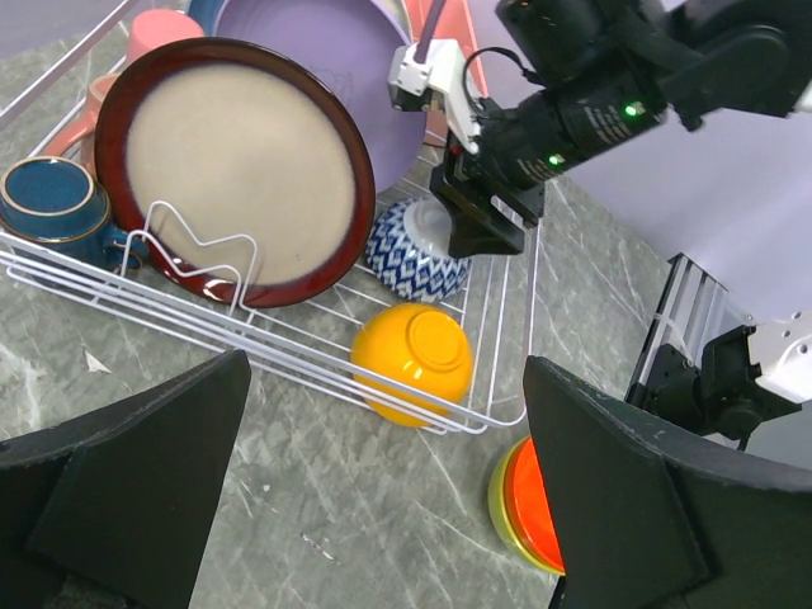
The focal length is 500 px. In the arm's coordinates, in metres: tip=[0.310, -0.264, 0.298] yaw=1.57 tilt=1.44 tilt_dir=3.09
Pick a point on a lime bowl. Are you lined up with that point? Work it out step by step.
Lime bowl: pixel (497, 506)
Where the gripper would land if lowered straight down: (260, 511)
Offset right in the image ~ 0.179 m
Offset up in the image ~ 0.010 m
Image right, in the arm's axes = (cos(yaw), sin(yaw)) = (cos(1.57), sin(1.57)) = (0.001, 1.000)
Image up, in the arm's axes = (-sin(yaw), cos(yaw)) = (-1.000, 0.001)
Move = offset right * image right + offset up * image up = 0.179 * (0.001, 1.000) + 0.010 * (-1.000, 0.001) = (-0.010, 0.179) m
New position = tip + move = (0.310, -0.264) + (-0.010, 0.179) = (0.300, -0.085) m
Length of the move = sqrt((-0.010)**2 + 0.179**2) = 0.179 m
Lined up (within 0.02 m)? 0.179 >= 0.02, so no
